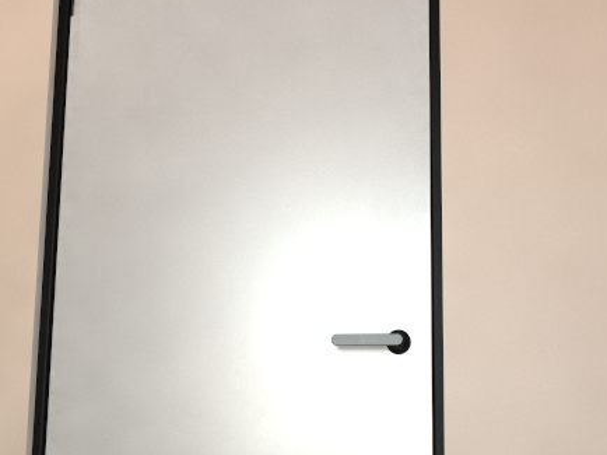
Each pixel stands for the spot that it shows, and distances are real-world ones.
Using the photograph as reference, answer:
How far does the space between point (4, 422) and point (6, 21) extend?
1.02 meters

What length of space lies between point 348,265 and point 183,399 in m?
0.52

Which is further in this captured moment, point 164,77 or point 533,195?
point 164,77

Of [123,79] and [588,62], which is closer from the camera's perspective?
[588,62]

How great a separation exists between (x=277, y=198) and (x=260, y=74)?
12.9 inches

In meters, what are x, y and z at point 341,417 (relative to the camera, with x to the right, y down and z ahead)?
(0.09, 0.46, 2.95)

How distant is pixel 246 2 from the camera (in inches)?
126

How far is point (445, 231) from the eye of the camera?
9.71 feet

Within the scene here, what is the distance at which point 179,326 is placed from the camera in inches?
120

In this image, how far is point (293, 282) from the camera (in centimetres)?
304

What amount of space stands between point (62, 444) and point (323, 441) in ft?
2.10

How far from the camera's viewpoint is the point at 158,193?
10.3ft

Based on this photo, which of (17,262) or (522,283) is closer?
(522,283)

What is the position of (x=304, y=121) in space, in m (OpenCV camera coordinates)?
(0.00, -0.27, 3.12)

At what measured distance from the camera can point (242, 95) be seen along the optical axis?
3.16 m

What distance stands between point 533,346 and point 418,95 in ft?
2.29

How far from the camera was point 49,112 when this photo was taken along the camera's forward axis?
3188 mm

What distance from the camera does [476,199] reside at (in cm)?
296

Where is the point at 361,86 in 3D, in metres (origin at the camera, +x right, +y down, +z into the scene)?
(0.15, -0.36, 3.12)

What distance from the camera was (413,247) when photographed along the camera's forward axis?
3014 millimetres

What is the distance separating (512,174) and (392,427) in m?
0.68
